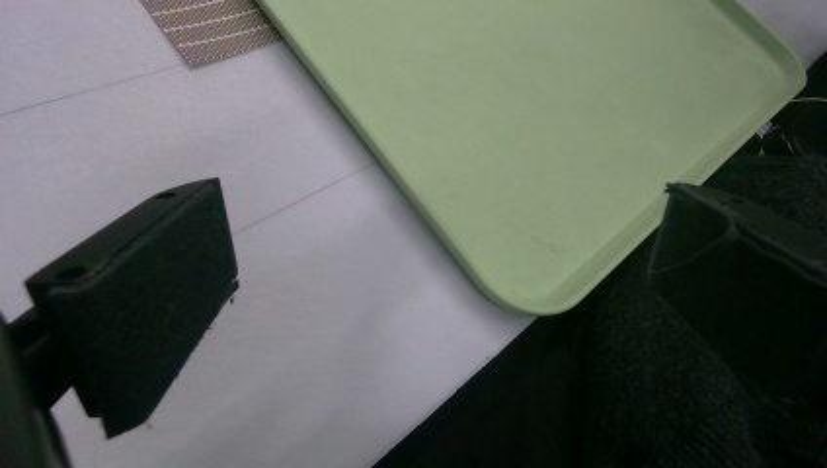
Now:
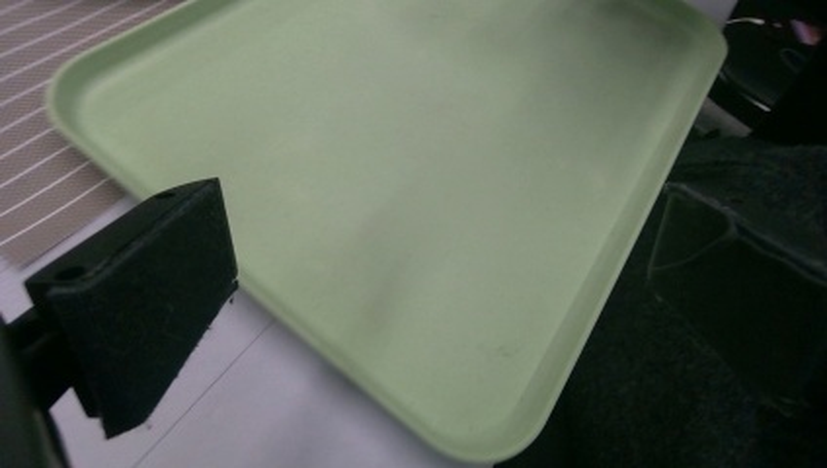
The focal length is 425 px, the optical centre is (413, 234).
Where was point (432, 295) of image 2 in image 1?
[504, 184]
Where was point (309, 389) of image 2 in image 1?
[392, 218]
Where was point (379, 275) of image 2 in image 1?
[465, 156]
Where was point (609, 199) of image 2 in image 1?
[669, 165]
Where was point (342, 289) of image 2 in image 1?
[433, 156]
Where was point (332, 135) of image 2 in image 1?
[447, 47]
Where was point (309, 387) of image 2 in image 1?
[392, 216]
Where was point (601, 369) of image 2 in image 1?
[629, 308]
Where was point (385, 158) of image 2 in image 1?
[486, 76]
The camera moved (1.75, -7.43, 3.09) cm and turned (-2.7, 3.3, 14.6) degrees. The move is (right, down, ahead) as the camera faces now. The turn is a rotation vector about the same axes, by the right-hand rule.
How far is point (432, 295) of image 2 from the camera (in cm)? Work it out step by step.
Match in image 1: (504, 184)
Lens distortion: small
Without the rotation = (504, 184) rotated by (2.7, -3.3, -14.6) degrees = (462, 146)
Parallax in y = 146 − 295 = -149 px
Pixels from centre = 146 − 234 = -88 px
Depth = (focal length × move down − pixels from centre × move ahead) / parallax = (425 × (-7.43) − (-88) × 3.09) / (-149) = (-3157.75 − (-271.92)) / (-149) = -2885.83 / (-149) = 19.4 cm
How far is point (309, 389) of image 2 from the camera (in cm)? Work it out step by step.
Match in image 1: (392, 218)
Lens distortion: small
Without the rotation = (392, 218) rotated by (2.7, -3.3, -14.6) degrees = (362, 207)
Parallax in y = 207 − 389 = -182 px
Pixels from centre = 207 − 234 = -27 px
Depth = (focal length × move down − pixels from centre × move ahead) / parallax = (425 × (-7.43) − (-27) × 3.09) / (-182) = (-3157.75 − (-83.43)) / (-182) = -3074.32 / (-182) = 16.9 cm
